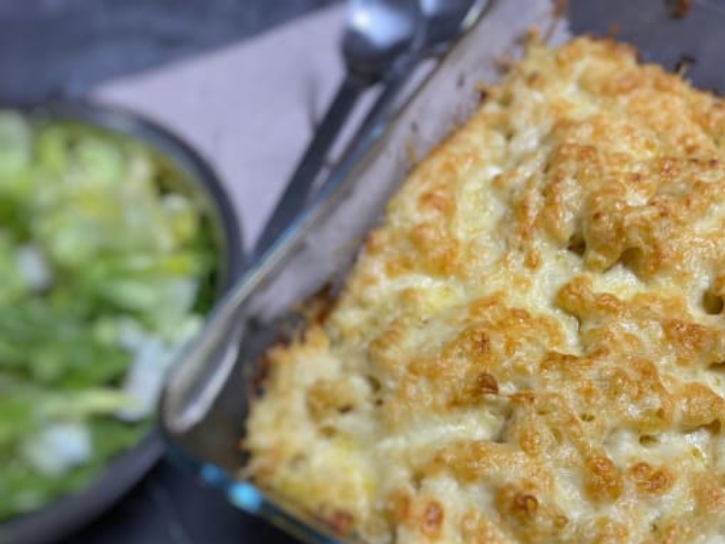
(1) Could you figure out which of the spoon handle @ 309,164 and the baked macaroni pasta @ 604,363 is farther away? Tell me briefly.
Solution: The spoon handle is the more distant one.
